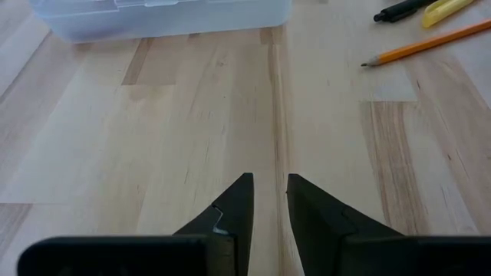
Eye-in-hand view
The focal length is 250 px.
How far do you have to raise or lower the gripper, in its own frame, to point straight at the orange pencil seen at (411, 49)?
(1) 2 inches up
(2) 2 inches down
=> 1
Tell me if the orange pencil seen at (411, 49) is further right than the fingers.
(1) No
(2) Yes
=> 2
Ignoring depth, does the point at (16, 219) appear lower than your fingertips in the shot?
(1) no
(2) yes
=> 2
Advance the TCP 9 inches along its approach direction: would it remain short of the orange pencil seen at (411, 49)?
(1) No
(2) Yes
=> 1
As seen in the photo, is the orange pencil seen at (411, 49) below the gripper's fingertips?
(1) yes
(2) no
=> 2
